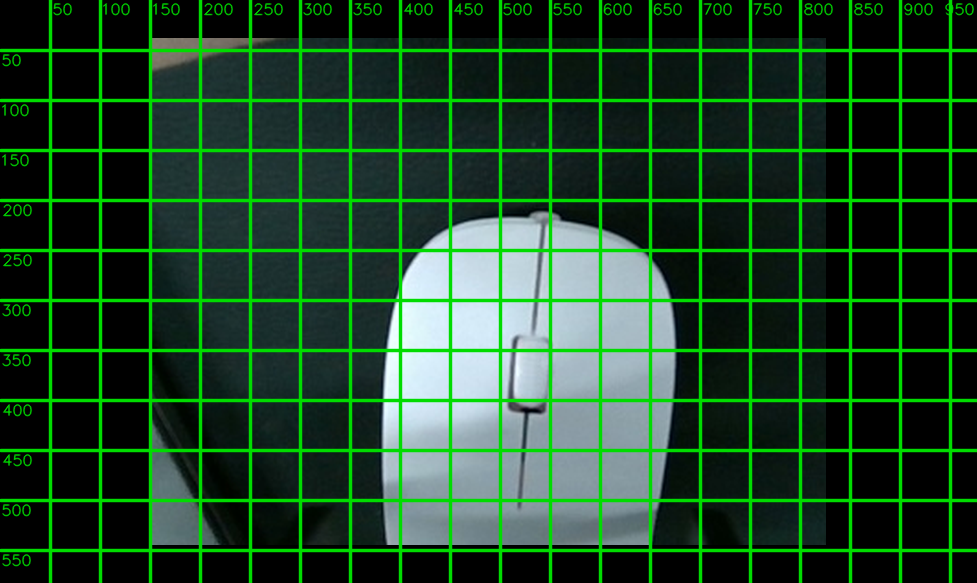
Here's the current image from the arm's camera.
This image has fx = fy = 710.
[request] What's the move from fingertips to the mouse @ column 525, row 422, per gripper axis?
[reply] 3 mm right, 29 mm up, 9 mm back
